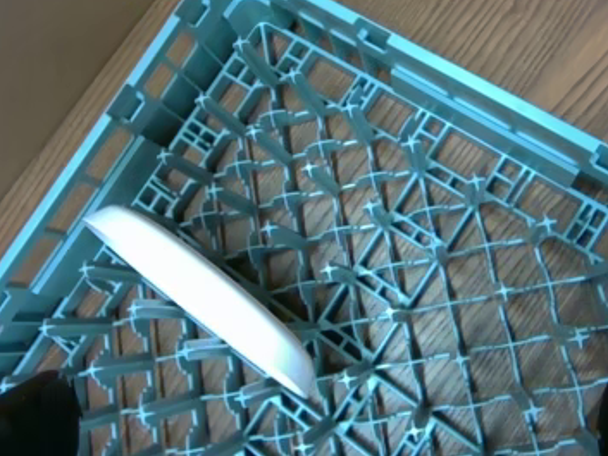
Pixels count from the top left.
is the spot at pixel <109, 391> further away than 1000 millimeters from cam
Yes or no?
No
Let me know the depth of the spot at pixel <186, 391>.
Around 487 millimeters
I need the actual distance from the spot at pixel <324, 64> to the spot at pixel <186, 391>, not the on-screen one.
Around 309 millimeters
Estimate the distance that separates the spot at pixel <262, 95> and the spot at pixel <440, 355>.
Around 273 millimeters
Any idea how far the spot at pixel <269, 253> is from the spot at pixel <383, 198>?
Around 108 millimeters
Quick one: depth of the spot at pixel <324, 64>?
Around 499 millimeters
Estimate depth: the spot at pixel <269, 253>.
Around 487 millimeters
Need the closer of the spot at pixel <262, 95> and the spot at pixel <440, 355> to the camera.
The spot at pixel <440, 355>
